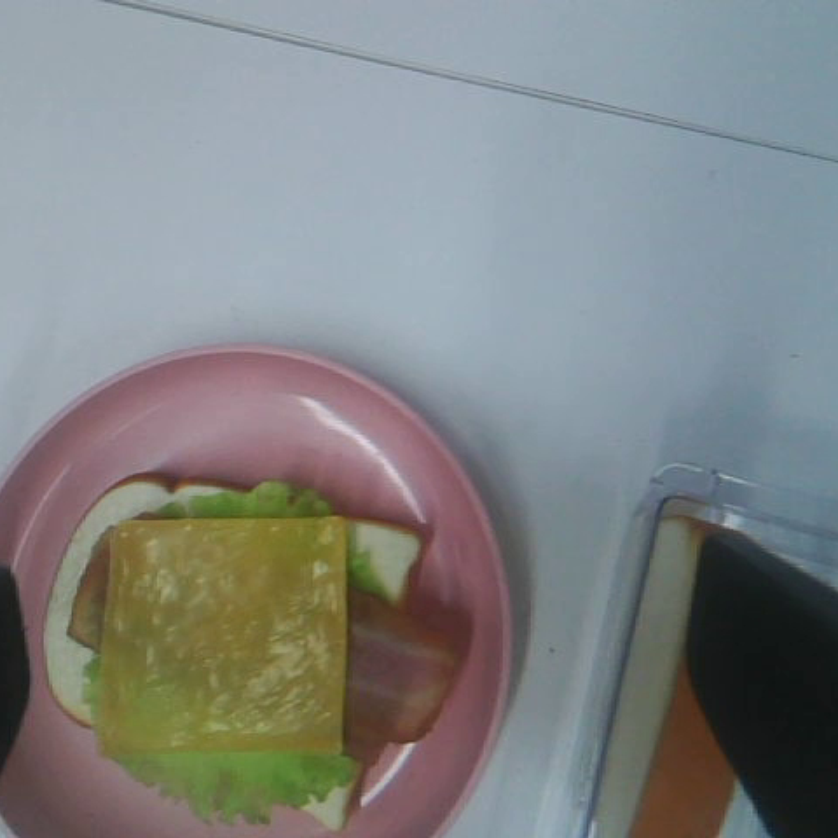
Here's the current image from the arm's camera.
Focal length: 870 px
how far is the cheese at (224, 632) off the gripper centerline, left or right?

Left: 4 centimeters

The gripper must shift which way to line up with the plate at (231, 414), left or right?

Left

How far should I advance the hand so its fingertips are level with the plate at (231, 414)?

23 centimeters

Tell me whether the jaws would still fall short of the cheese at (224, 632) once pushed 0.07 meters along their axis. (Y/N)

Y

